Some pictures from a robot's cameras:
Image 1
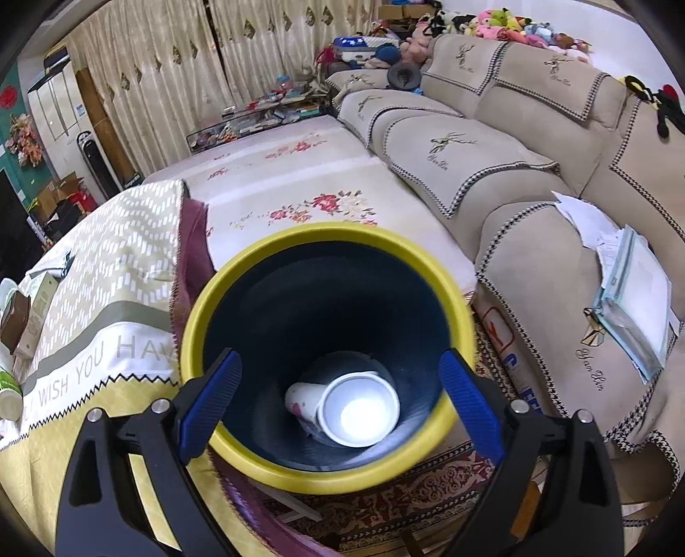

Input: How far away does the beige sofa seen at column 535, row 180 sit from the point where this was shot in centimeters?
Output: 63.6 centimetres.
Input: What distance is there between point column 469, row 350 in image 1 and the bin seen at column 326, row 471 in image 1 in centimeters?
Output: 12.6 centimetres.
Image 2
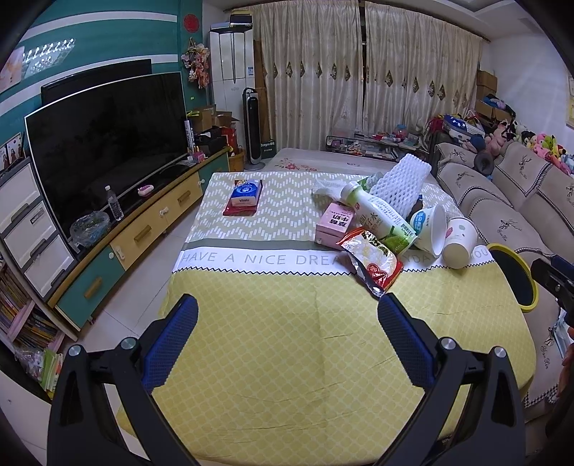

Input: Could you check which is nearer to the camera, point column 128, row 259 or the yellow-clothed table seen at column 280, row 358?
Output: The yellow-clothed table seen at column 280, row 358.
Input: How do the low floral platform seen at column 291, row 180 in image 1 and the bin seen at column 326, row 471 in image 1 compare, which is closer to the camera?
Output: The bin.
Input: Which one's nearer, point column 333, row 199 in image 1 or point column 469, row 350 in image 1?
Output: Point column 469, row 350 in image 1.
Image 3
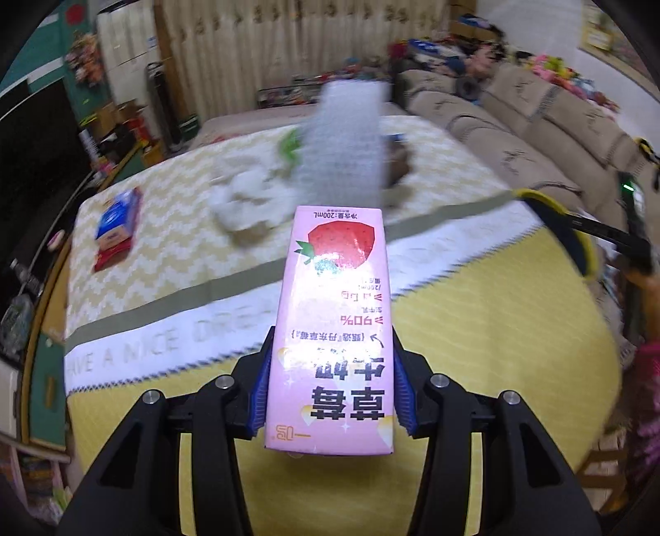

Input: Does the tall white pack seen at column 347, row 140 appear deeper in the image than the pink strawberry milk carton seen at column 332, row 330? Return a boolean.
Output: True
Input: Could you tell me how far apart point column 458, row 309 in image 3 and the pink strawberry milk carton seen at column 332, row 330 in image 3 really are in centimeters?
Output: 14.2 centimetres.
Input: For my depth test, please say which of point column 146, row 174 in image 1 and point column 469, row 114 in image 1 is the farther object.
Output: Point column 146, row 174 in image 1.
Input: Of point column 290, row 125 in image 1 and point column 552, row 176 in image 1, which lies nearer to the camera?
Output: Point column 552, row 176 in image 1.
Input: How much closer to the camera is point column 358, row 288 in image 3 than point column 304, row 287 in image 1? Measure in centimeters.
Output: 17.8 centimetres.
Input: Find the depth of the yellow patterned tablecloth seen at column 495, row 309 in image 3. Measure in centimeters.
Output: 18.6 centimetres.
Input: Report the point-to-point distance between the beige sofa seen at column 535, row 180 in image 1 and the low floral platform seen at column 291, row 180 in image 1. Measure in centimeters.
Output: 109.1 centimetres.
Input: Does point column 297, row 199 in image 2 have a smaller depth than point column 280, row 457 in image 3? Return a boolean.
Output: False
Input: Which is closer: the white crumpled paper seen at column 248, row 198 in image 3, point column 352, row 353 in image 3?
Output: Point column 352, row 353 in image 3.
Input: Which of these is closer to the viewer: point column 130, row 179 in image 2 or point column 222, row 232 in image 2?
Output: Point column 222, row 232 in image 2.
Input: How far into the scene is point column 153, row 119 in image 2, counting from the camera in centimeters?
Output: 135.8 centimetres.
